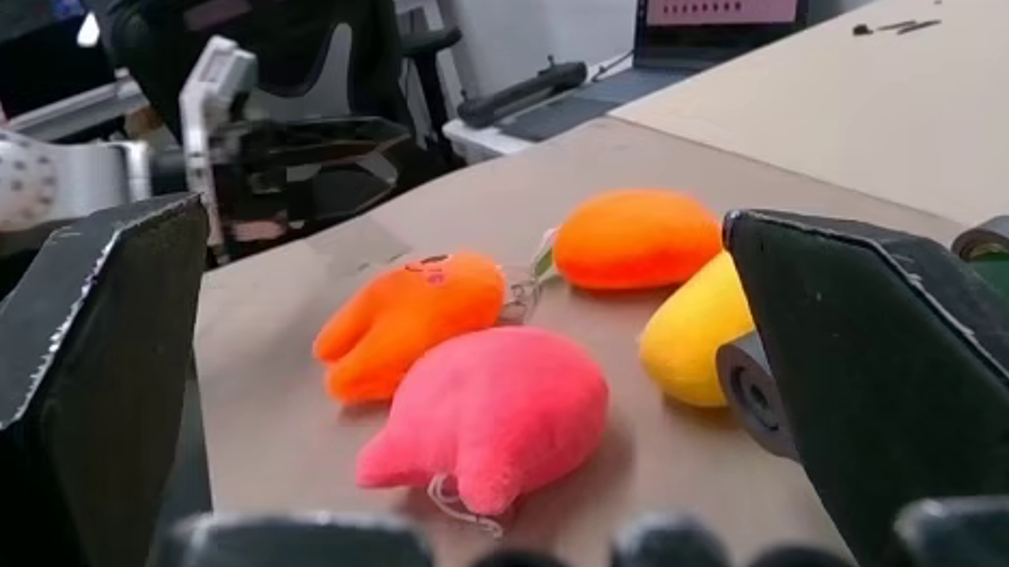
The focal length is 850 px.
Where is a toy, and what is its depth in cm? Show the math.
Pixel: (427, 302)
Edges: (327, 378), (491, 261)
Apparent span = sqrt((491 - 327)^2 + (378 - 261)^2) = 201 px
Physical span: about 10.6 cm
Distance from the camera = focal length * physical span / apparent span = 850 * 10.6 / 201 = 44.8 cm
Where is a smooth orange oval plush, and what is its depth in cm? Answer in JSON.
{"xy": [632, 238], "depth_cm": 43.8}
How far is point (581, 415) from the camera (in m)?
0.318
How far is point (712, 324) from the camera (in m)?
0.332
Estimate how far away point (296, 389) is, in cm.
46.7
